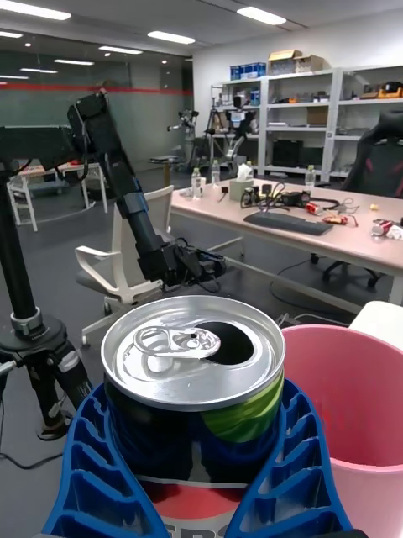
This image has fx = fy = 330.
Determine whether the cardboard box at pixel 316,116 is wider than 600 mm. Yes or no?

No.

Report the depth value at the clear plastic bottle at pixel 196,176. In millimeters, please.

Roughly 2268 mm.

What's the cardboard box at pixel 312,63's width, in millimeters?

Roughly 282 mm.

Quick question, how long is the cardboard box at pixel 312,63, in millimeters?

Roughly 529 mm.

